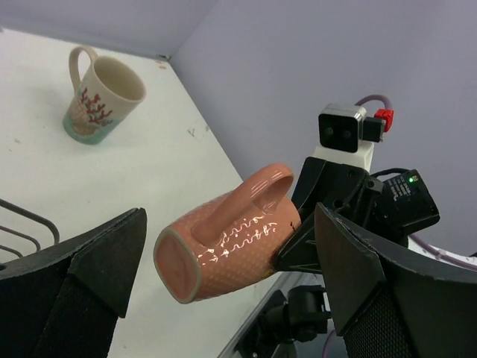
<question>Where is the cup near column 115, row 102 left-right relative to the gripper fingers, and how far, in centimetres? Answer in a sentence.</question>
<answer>The lateral shift required before the jaws line up with the cup near column 115, row 102 is 18.9 cm left.</answer>
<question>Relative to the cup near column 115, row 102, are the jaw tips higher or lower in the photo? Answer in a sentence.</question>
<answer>The jaw tips are lower in the photo.</answer>
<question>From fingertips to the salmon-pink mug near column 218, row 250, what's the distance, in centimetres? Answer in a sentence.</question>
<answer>From the fingertips, the distance to the salmon-pink mug near column 218, row 250 comes to 5.3 cm.</answer>
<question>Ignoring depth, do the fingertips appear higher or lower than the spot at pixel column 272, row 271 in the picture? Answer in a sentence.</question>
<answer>In the picture, the fingertips appear higher than the spot at pixel column 272, row 271.</answer>
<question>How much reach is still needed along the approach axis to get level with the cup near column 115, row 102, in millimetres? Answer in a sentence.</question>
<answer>The approach depth from the fingertips to the cup near column 115, row 102 is about 312 mm.</answer>
